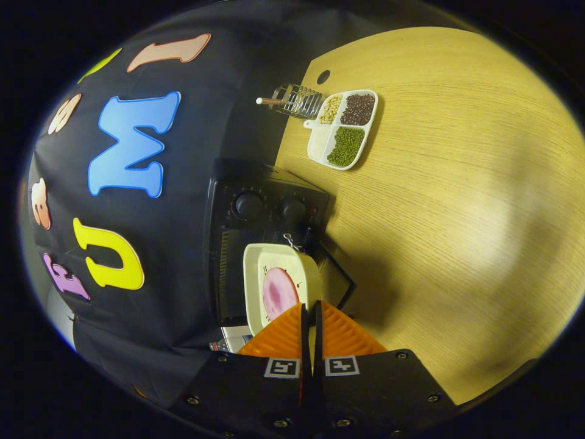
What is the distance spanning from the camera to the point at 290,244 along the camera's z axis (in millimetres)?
299

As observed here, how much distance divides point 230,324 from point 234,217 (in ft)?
0.965

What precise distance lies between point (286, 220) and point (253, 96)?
438 mm

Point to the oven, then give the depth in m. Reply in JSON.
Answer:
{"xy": [258, 213], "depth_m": 0.253}

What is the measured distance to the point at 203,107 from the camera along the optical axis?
40.7 centimetres

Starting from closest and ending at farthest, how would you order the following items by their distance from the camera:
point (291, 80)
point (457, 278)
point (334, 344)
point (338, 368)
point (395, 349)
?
point (338, 368), point (334, 344), point (457, 278), point (395, 349), point (291, 80)

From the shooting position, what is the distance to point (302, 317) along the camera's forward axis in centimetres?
11.2

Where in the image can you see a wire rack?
(297,100)

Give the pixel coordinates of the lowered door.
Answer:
(340, 277)

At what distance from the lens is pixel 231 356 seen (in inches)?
2.44

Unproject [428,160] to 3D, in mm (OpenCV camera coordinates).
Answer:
(146, -75, 164)

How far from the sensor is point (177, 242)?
0.554m

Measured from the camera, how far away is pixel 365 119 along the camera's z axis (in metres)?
0.233

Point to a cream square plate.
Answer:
[276,259]

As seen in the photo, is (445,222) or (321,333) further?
(445,222)

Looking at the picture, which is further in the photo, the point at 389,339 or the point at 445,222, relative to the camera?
the point at 389,339

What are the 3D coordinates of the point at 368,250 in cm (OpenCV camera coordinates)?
(10.1, 4.7, 24.2)

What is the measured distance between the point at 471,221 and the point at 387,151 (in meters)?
0.145

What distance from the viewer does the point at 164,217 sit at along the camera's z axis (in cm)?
50.3

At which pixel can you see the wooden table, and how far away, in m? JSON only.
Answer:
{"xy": [465, 213], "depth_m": 0.128}

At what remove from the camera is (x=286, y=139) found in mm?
502
